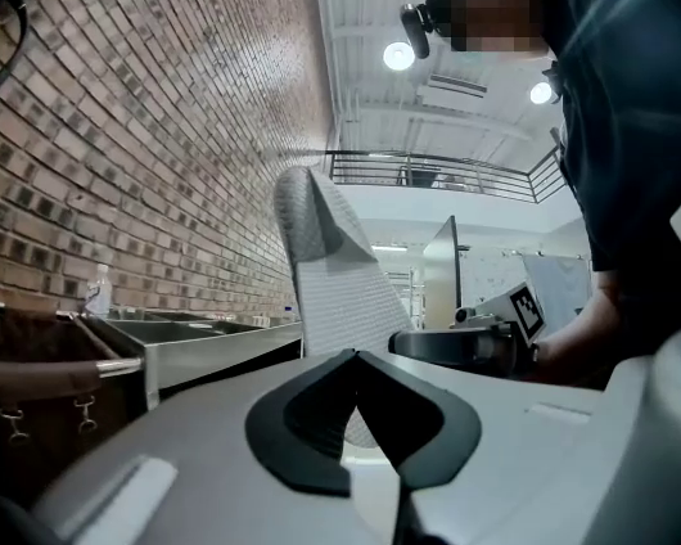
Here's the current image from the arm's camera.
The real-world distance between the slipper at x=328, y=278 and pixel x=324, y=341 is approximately 5.2 cm.
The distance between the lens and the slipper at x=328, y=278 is 16.3 cm.
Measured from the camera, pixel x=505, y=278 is 180.5 cm away.
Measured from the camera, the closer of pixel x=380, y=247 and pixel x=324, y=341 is pixel x=324, y=341.
